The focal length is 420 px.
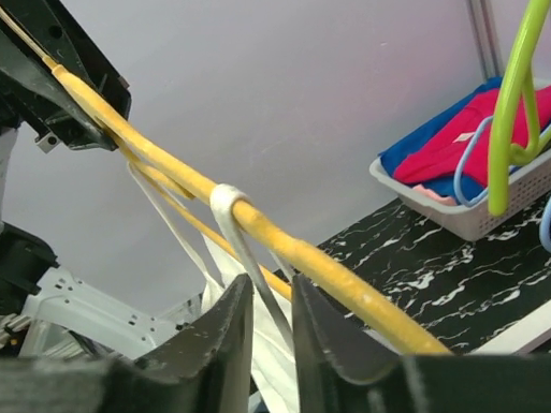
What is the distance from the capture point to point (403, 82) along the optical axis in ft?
2.776

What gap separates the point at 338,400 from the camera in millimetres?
55

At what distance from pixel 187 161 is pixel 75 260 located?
300mm

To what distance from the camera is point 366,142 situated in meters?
0.877

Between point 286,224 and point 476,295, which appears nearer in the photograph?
point 476,295

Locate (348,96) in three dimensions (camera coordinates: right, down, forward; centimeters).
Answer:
(14.2, -21.5, 83.0)

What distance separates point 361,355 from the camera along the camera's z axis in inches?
2.96

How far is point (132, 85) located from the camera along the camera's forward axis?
732mm

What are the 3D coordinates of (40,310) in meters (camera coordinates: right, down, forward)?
(-0.295, 0.130, 0.515)

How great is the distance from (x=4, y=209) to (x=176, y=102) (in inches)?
14.55

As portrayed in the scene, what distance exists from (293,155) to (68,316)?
1.658 feet

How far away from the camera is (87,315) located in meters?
0.530

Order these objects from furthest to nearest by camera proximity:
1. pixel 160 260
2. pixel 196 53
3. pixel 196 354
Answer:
pixel 160 260 → pixel 196 53 → pixel 196 354

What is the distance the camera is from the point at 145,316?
0.575m

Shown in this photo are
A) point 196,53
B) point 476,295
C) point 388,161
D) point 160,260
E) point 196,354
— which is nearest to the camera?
point 196,354

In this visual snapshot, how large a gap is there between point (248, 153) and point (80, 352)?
0.623 m

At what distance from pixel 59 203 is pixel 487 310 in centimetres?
73.7

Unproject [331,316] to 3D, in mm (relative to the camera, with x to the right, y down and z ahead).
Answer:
(13, 26, 98)

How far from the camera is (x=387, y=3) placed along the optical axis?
78.1 centimetres

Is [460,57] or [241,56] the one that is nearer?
[241,56]

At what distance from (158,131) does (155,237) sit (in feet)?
0.707

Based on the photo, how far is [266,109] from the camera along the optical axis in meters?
0.803

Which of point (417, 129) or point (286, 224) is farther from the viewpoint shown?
point (286, 224)
